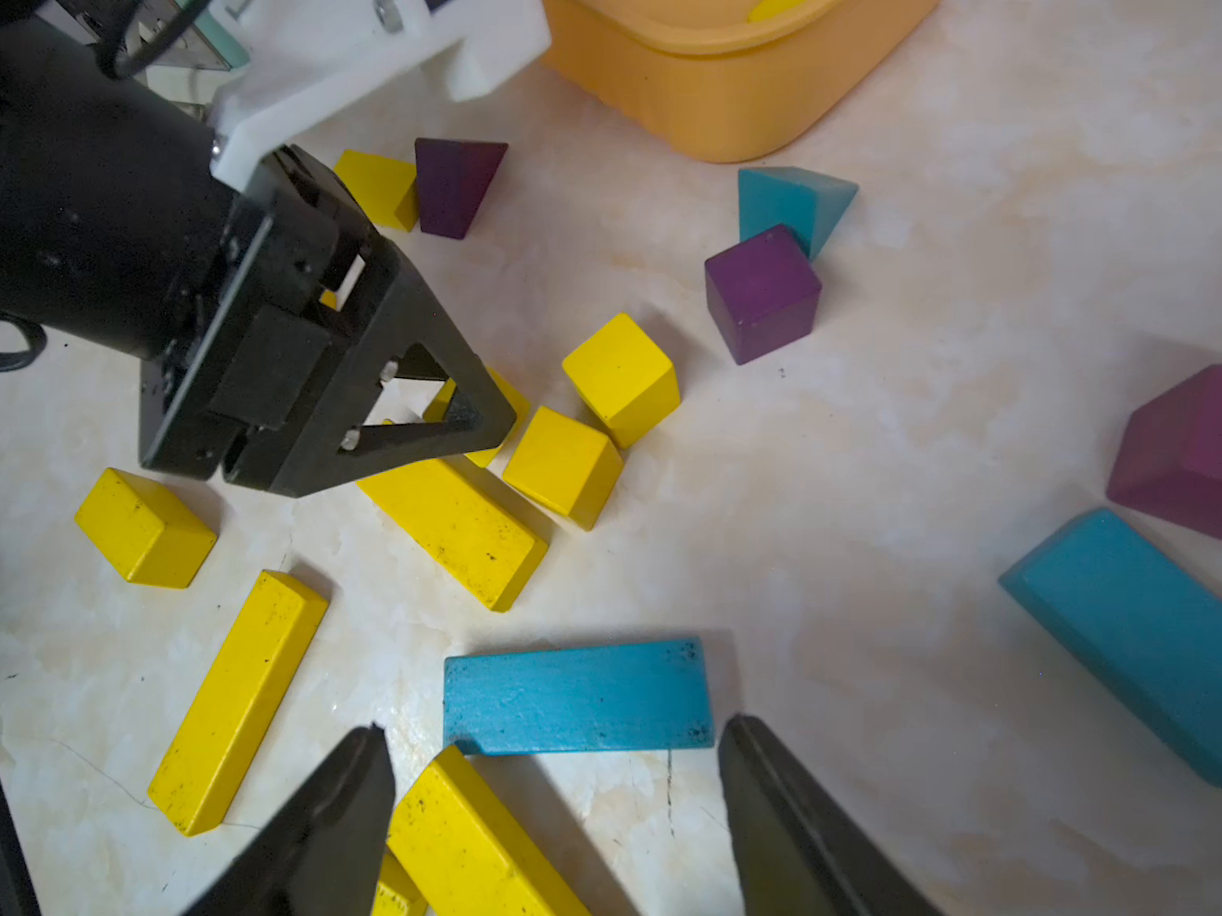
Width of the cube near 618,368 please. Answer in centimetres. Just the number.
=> 3.1
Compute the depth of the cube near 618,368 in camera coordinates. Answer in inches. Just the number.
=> 7.4
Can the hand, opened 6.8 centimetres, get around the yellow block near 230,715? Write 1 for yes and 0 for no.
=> 1
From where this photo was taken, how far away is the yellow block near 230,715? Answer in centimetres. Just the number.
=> 21.0
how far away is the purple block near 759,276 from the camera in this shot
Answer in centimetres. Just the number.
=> 18.3
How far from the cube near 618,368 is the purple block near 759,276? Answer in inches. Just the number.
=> 2.2
